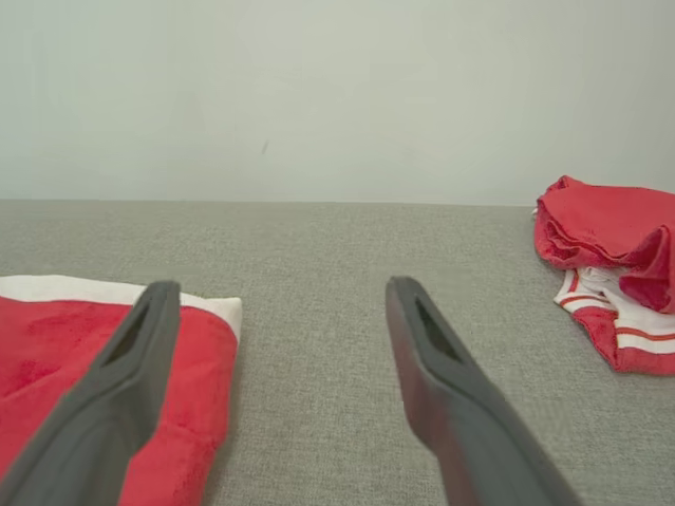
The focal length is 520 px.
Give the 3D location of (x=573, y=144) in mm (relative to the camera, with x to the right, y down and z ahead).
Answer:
(274, -127, 622)

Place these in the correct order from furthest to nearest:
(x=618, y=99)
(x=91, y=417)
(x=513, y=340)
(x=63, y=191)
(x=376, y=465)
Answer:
(x=63, y=191)
(x=618, y=99)
(x=513, y=340)
(x=376, y=465)
(x=91, y=417)

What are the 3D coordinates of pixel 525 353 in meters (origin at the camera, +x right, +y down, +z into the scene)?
(0.102, 0.055, 0.284)

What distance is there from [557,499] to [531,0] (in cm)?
60.4

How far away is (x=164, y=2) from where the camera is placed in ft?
1.928

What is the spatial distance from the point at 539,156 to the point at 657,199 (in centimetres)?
24.1

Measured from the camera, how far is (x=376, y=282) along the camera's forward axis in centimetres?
34.2

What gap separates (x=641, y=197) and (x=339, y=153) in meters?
0.345

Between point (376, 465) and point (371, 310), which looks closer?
point (376, 465)

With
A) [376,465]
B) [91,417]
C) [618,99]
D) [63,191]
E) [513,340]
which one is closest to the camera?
[91,417]

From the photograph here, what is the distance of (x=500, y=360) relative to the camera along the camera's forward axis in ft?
0.909

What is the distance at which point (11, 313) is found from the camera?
233 millimetres

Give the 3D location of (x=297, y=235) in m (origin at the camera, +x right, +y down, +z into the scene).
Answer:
(-0.032, -0.015, 0.408)

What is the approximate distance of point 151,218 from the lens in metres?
0.445

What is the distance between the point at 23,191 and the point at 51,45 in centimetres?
21.3

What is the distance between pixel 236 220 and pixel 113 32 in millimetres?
340

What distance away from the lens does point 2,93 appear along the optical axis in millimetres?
647

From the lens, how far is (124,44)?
2.004ft

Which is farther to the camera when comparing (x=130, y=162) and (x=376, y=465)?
(x=130, y=162)

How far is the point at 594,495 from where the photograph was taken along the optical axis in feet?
0.695

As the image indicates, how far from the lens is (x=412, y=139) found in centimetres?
63.4

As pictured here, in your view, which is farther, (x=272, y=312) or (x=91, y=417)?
(x=272, y=312)

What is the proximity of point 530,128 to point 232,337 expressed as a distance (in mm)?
495
